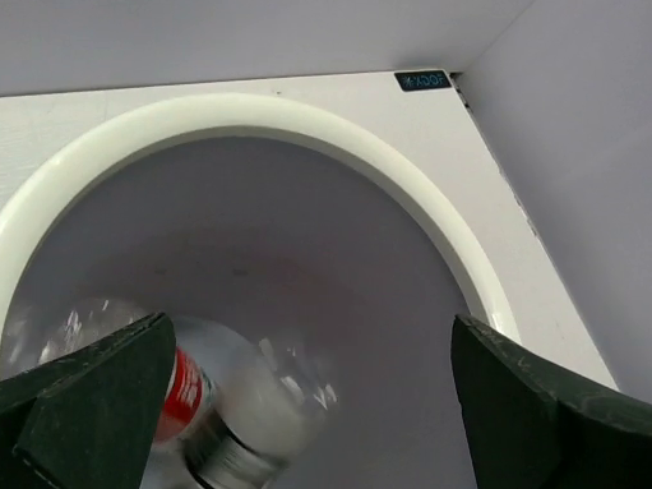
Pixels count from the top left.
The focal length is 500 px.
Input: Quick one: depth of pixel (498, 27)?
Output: about 30.0 inches
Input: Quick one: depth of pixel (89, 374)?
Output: about 3.9 inches
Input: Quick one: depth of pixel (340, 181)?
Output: about 11.0 inches
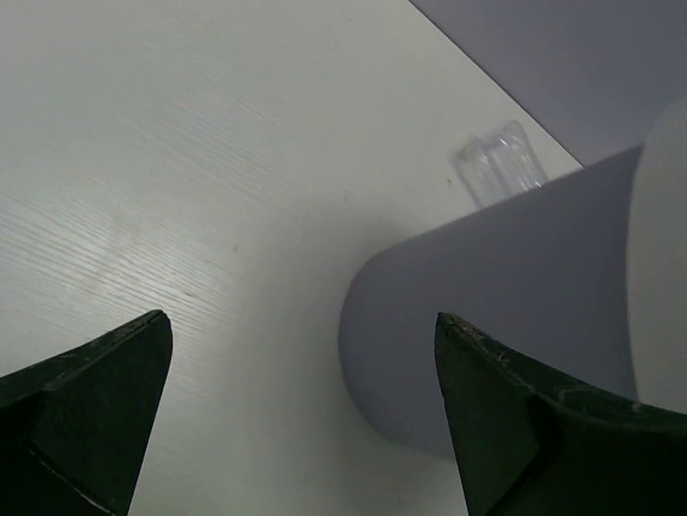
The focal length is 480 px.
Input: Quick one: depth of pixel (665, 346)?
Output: about 7.0 inches
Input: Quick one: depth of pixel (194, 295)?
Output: about 13.6 inches
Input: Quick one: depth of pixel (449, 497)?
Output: about 17.6 inches
